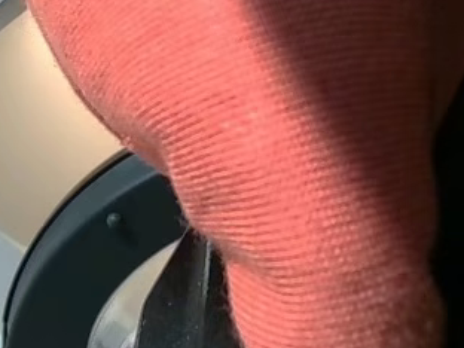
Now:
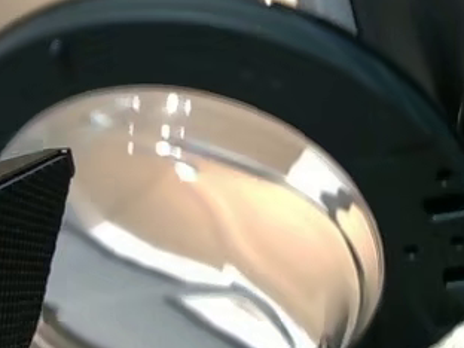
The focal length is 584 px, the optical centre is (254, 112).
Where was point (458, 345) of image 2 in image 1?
out of view
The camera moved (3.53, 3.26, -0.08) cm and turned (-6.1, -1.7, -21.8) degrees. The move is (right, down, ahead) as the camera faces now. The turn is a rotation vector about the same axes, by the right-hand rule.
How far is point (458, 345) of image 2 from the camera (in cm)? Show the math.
In image 1: out of view, so can't triangulate
Depth ≈ 38.2 cm
